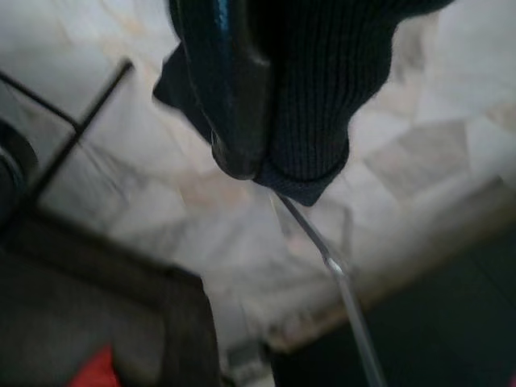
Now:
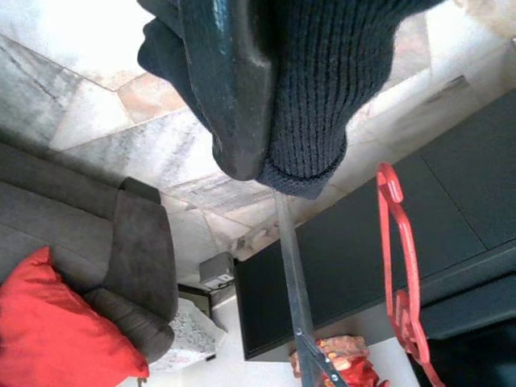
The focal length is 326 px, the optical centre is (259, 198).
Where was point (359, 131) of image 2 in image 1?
[399, 223]
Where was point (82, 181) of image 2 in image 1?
[136, 270]
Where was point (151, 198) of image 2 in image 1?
[197, 287]
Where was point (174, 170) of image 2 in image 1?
[218, 256]
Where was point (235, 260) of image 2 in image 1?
[265, 347]
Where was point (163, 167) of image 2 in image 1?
[209, 253]
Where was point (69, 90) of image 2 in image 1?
[137, 187]
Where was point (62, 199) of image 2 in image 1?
[119, 291]
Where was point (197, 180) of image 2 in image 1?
[239, 267]
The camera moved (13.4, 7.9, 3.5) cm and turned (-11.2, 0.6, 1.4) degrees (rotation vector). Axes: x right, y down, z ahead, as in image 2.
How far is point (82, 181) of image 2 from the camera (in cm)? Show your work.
Same point in image 1: (136, 270)
Lens distortion: small
Without the rotation = (136, 270) rotated by (11.2, -0.6, -1.4) degrees = (136, 208)
Shift in x = 136 − 82 = 54 px
Pixels from centre = 136 − 259 = -123 px
Depth = (focal length × move right − pixels from centre × move ahead) / shift = (326 × 13.4 − (-123) × 3.5) / 54 = (4368.4 − (-430.5)) / 54 = 4798.9 / 54 = 88.9 cm
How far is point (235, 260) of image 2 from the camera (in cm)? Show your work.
Same point in image 1: (265, 347)
Lens distortion: small
Without the rotation = (265, 347) rotated by (11.2, -0.6, -1.4) degrees = (264, 275)
Shift in x = 264 − 235 = 29 px
Pixels from centre = 264 − 259 = 5 px
Depth = (focal length × move right − pixels from centre × move ahead) / shift = (326 × 13.4 − 5 × 3.5) / 29 = (4368.4 − 17.5) / 29 = 4350.9 / 29 = 150.0 cm
